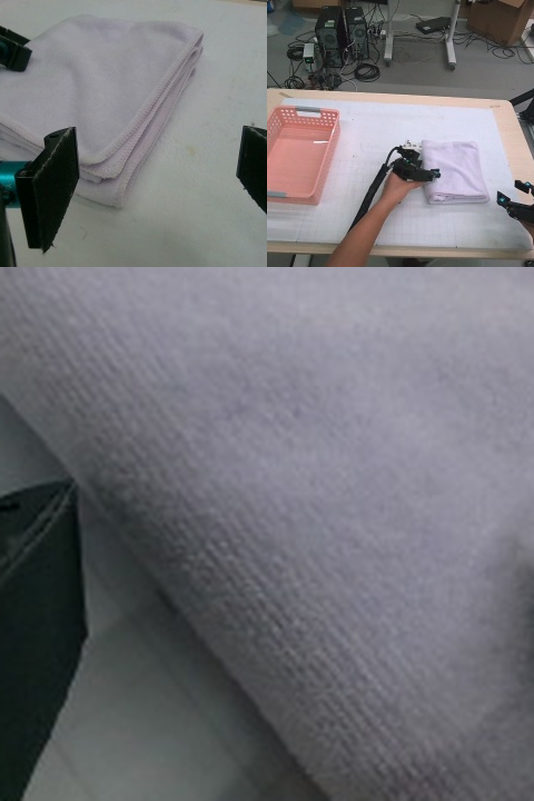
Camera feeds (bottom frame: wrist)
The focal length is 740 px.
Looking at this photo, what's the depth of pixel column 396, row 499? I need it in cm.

About 9.4 centimetres

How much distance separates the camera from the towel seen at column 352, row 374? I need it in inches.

About 3.9 inches

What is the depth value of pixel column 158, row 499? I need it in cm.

About 8.5 centimetres

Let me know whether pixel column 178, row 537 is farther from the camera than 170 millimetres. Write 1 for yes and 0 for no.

0

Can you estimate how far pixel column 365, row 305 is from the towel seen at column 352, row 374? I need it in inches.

About 0.6 inches

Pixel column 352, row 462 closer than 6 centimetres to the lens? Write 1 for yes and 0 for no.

0

